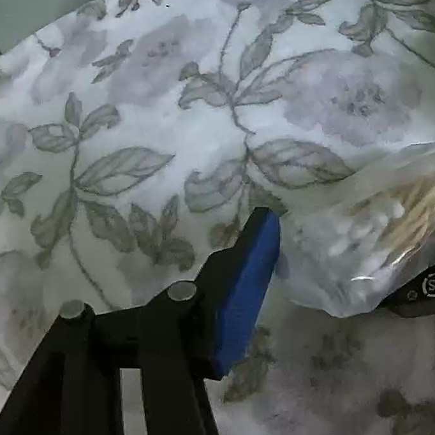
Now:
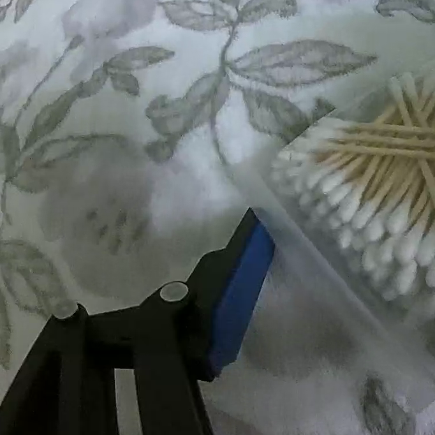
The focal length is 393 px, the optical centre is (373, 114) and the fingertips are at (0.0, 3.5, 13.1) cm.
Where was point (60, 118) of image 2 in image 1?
out of view
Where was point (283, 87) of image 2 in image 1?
[110, 196]
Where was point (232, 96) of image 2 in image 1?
[79, 209]
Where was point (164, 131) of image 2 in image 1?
[43, 243]
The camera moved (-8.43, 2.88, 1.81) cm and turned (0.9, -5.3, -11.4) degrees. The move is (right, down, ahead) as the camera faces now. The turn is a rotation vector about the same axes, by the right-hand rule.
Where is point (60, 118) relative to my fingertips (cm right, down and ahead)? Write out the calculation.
In image 1: out of view, so can't triangulate
Depth ≈ 13.0 cm
Right of the camera ≈ -13.6 cm
Down from the camera ≈ 0.2 cm
From the fingertips = (right, down, depth) - fingertips = (-13.6, 0.2, 13.0) - (0.0, 3.5, 13.1) = (-13.6, -3.3, -0.1) cm
Between the fingers? no
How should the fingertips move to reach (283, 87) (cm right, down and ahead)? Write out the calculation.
In image 1: (110, 196)
Lens distortion: too large to triangulate
Depth ≈ 15.1 cm
Right of the camera = (x - centre x) * depth / focal length = (283 - 373) * 15.1 / 393 = -3.5 cm
Down from the camera = (y - centre y) * depth / focal length = (87 - 114) * 15.1 / 393 = -1.0 cm
From the fingertips = (right, down, depth) - fingertips = (-3.5, -1.0, 15.1) - (0.0, 3.5, 13.1) = (-3.5, -4.5, 2.0) cm
Between the fingers? no
